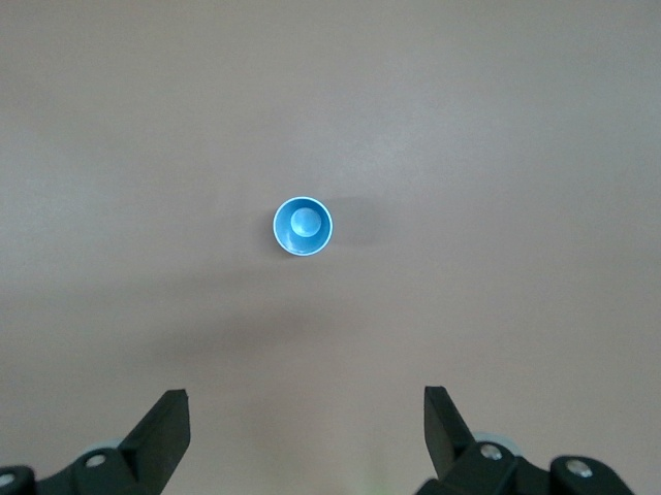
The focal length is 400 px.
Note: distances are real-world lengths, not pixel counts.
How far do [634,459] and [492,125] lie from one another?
2.042ft

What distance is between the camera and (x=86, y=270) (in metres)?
0.64

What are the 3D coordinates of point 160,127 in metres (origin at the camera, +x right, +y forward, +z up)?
(-0.266, 0.612, 0.188)

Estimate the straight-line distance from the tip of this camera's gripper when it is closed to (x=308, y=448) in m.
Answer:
0.59

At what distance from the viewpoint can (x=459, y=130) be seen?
2.017 feet

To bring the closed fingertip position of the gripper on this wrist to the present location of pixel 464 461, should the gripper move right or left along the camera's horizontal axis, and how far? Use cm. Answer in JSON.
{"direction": "right", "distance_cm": 4.6}

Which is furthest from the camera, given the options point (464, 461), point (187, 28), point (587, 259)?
point (587, 259)

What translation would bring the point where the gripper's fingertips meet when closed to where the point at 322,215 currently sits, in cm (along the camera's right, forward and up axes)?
(-0.5, 43.9, 11.1)

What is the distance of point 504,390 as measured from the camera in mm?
667

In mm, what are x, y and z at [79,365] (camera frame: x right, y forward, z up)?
(-423, 660, -194)

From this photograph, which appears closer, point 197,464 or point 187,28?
point 187,28

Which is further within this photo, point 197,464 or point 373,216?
point 197,464

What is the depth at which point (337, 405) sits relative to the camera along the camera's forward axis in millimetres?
672

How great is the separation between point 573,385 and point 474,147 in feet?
1.42

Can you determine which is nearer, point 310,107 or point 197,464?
point 310,107

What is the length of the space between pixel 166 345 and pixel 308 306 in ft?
0.80

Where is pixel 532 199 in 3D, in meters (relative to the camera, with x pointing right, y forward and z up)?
(0.315, 0.629, 0.079)

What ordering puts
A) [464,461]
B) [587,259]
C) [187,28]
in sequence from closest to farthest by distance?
[464,461]
[187,28]
[587,259]

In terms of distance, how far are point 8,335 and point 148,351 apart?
0.23 m

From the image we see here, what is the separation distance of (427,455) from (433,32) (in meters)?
0.69

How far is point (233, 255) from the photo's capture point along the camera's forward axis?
0.64 metres

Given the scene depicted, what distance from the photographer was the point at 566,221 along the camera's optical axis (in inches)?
24.92

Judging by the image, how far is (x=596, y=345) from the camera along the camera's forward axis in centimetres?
65.9

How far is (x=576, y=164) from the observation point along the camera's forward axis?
62.1cm

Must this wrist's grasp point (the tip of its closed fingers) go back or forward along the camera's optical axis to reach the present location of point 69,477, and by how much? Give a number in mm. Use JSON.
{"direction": "back", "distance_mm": 62}

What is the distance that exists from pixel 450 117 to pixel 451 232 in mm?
179

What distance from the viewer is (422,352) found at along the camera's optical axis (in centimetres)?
66.0
